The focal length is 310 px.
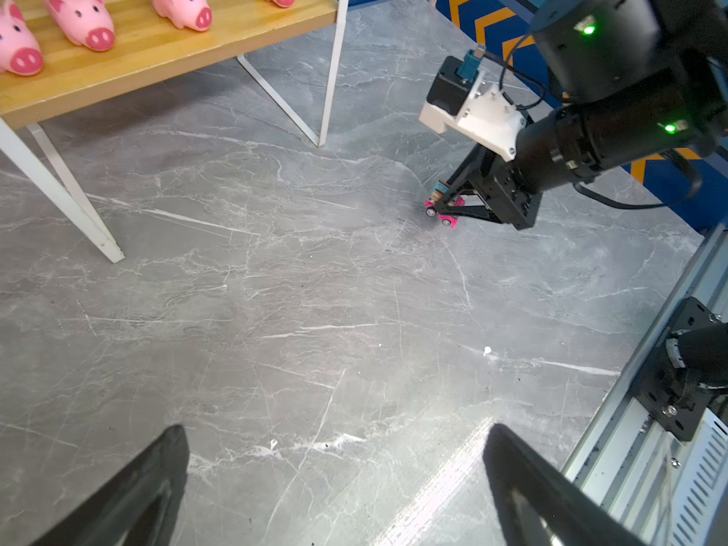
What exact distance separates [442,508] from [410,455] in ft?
0.157

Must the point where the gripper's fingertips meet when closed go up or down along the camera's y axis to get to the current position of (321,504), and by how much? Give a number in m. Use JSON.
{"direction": "down", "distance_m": 0.138}

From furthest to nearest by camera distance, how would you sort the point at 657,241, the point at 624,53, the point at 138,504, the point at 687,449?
1. the point at 657,241
2. the point at 687,449
3. the point at 624,53
4. the point at 138,504

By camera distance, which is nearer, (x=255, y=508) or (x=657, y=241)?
(x=255, y=508)

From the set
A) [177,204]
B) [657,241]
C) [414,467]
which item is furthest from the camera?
[657,241]

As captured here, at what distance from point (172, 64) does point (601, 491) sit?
53.2cm

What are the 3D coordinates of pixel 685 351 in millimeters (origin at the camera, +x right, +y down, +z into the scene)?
(384, 87, 405)

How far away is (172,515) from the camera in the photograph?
82 mm

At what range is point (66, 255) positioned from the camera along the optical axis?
0.942 feet

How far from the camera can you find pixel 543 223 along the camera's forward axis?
477 millimetres

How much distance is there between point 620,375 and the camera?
40.0cm

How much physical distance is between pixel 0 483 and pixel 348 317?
0.307m

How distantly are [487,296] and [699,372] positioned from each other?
25.5cm

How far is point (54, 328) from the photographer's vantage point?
261mm

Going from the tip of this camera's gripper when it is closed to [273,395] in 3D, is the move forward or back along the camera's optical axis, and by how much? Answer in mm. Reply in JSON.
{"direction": "forward", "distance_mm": 194}

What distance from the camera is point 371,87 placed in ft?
1.686

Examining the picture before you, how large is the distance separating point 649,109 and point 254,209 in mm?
353

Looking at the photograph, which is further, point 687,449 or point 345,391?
point 687,449

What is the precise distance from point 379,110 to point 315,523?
506mm

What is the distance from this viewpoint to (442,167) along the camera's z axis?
475 mm

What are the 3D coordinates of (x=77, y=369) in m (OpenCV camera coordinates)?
(-0.256, 0.080, 0.253)

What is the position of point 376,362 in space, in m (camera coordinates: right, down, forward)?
(0.011, 0.088, 0.327)

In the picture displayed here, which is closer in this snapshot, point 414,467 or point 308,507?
point 308,507

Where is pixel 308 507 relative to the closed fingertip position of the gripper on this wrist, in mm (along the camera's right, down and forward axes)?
(-40, 138, 167)

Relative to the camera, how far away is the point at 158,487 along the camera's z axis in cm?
7.5

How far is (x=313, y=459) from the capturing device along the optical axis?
277mm

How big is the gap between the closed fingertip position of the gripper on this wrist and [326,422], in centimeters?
21.6
